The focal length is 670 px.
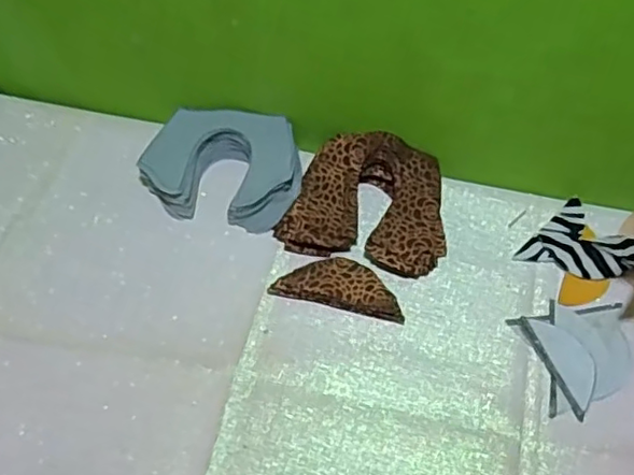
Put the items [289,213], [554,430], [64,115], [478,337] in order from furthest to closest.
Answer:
1. [64,115]
2. [289,213]
3. [478,337]
4. [554,430]

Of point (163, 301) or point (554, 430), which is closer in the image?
point (554, 430)

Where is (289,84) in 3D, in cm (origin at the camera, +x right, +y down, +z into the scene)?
(-2.6, -15.1, 69.9)

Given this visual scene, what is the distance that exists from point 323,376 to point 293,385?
0.093 ft

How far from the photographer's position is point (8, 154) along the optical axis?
0.766 meters

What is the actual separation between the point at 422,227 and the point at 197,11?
287mm

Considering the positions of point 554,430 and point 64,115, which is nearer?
point 554,430

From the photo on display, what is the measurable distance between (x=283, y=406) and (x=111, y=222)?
0.903 ft

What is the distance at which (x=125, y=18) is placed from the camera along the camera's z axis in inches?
26.82

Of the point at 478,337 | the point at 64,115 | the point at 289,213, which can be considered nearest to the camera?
the point at 478,337

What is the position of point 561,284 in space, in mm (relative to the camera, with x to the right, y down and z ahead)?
(243, 47, 651)

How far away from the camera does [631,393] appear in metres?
0.579

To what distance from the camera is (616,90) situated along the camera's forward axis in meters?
0.598

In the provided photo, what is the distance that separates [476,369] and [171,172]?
361 millimetres

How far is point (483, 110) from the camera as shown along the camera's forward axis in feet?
2.137

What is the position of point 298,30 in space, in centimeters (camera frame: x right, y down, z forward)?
(-1.4, -18.6, 64.0)

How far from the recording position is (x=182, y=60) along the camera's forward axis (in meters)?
0.694

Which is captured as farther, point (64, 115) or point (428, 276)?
point (64, 115)

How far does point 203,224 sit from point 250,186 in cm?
6.2

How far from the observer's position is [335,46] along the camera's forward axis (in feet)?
2.124

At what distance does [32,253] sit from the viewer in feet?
2.282

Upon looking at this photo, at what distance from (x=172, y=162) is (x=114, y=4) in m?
0.152

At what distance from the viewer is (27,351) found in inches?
25.00
